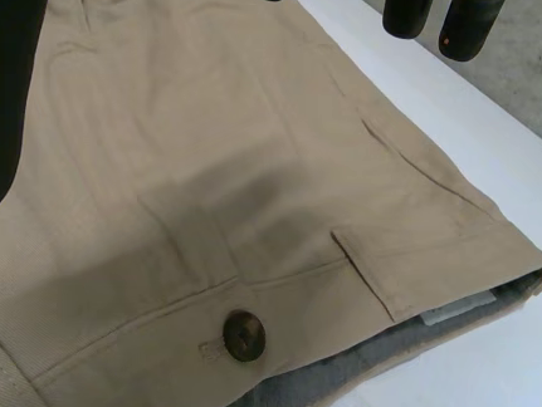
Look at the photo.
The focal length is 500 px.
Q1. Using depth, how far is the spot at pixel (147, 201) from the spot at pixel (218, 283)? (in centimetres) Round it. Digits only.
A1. 5

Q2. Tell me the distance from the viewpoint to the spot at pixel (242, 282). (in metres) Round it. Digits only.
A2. 0.20

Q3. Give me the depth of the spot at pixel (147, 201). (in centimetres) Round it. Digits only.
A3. 21

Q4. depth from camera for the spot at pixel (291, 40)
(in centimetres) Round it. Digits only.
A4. 38

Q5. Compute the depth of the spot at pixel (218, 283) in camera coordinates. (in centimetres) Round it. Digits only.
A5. 20

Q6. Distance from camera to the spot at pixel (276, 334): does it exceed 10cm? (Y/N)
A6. Y

